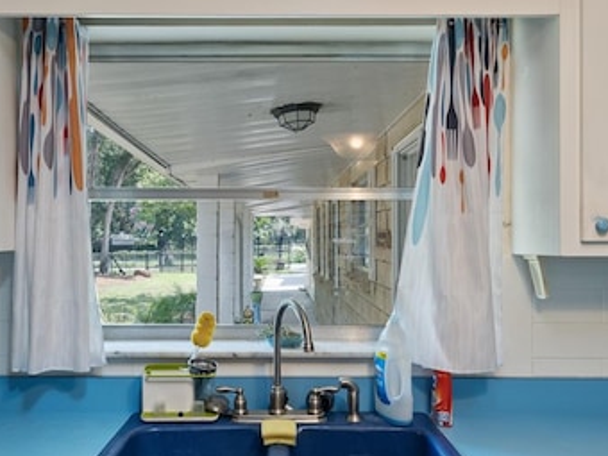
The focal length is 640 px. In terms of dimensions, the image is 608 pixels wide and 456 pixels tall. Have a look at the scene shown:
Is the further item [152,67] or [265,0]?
[152,67]

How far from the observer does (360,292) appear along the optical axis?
6.75 feet

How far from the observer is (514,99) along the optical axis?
1.84 m

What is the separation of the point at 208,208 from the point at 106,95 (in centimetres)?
48

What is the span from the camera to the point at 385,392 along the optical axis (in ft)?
5.73

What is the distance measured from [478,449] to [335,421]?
15.3 inches

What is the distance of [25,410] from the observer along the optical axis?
179cm

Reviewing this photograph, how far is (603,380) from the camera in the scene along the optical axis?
185cm

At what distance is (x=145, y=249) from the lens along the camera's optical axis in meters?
2.01

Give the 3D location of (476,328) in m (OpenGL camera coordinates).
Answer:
(0.46, -0.27, -1.72)

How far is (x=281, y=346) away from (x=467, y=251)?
60cm

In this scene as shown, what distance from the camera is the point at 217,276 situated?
2.02 metres

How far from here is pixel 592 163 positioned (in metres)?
1.57

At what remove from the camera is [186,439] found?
168 centimetres

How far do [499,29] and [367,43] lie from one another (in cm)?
39

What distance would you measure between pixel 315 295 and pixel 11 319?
91 centimetres

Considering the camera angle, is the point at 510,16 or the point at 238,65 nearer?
the point at 510,16

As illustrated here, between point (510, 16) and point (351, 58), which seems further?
point (351, 58)

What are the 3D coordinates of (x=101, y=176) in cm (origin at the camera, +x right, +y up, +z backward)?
(-64, 16, -199)

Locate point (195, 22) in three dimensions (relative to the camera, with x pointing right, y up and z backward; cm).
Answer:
(-31, 59, -184)

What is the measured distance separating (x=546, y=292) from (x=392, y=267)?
442 millimetres
